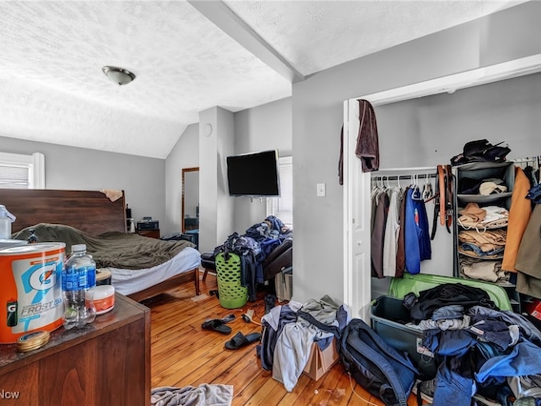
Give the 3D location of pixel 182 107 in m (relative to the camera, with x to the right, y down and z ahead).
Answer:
(-1.33, -1.45, 3.81)

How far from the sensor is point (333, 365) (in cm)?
188

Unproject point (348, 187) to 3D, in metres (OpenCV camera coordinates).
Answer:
(0.61, -0.12, 1.97)

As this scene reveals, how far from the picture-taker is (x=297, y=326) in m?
1.82

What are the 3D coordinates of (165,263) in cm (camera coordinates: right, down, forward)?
(-117, 67, 279)

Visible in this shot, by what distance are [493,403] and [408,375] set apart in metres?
0.42

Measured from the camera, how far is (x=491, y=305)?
1706 millimetres

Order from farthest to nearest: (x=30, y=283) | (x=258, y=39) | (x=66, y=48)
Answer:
1. (x=66, y=48)
2. (x=258, y=39)
3. (x=30, y=283)

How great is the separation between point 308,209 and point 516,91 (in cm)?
197

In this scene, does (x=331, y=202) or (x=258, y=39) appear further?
(x=331, y=202)

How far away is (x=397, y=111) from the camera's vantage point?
2599mm

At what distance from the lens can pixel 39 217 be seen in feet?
11.4

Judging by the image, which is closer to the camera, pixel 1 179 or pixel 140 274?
pixel 140 274

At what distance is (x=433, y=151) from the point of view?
2428 millimetres

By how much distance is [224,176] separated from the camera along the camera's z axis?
3.89 metres

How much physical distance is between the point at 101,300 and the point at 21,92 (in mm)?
3773

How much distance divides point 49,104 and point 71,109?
0.81 ft

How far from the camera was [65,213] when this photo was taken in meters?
3.72

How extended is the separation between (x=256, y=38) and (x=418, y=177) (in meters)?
1.90

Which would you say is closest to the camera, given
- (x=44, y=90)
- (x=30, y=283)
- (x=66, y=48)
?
(x=30, y=283)

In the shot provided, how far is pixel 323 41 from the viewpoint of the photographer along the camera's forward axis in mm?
1921

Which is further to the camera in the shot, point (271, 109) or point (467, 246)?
point (271, 109)

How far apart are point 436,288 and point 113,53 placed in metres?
3.45
